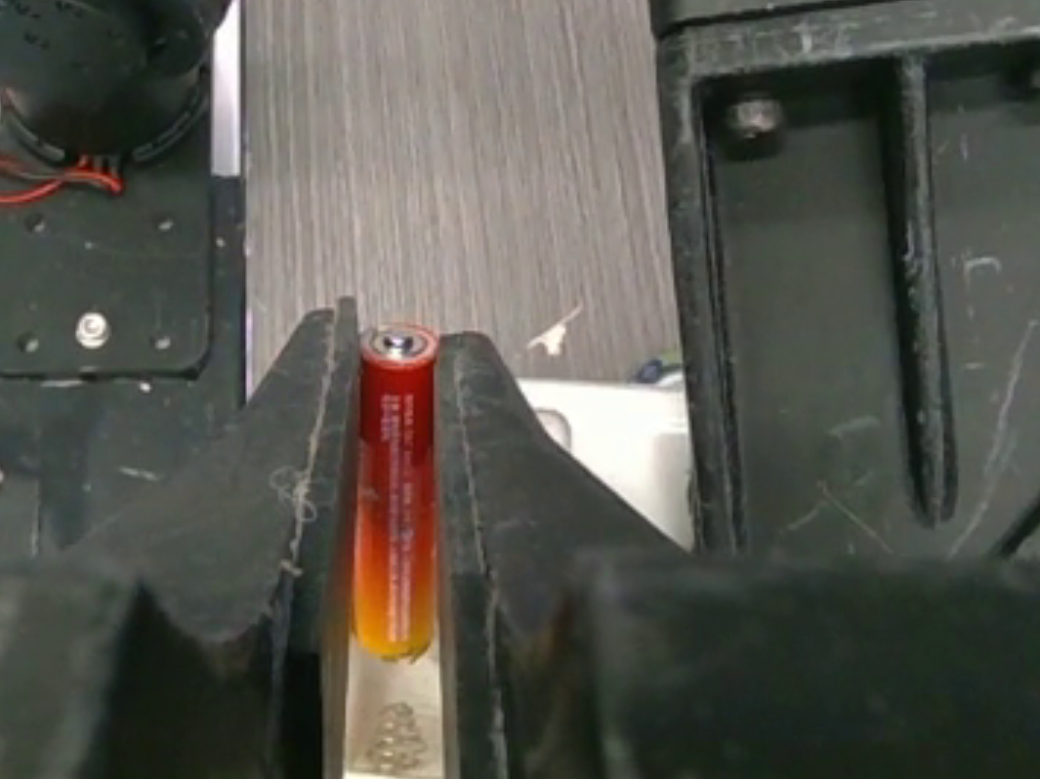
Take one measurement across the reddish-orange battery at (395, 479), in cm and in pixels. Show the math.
Physical span: about 3.3 cm
Edge pixels: (393, 657), (397, 326)
Span in pixels = sqrt((397 - 393)^2 + (657 - 326)^2) = 331 px
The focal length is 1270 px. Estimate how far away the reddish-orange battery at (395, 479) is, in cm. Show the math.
Distance from the camera = focal length * physical span / span in pixels = 1270 * 3.3 / 331 = 12.7 cm
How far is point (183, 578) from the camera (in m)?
0.076
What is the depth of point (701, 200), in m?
0.128
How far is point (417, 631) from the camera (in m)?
0.125
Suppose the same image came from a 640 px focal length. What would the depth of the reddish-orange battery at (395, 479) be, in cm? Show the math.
Distance from the camera = focal length * physical span / span in pixels = 640 * 3.3 / 331 = 6.4 cm
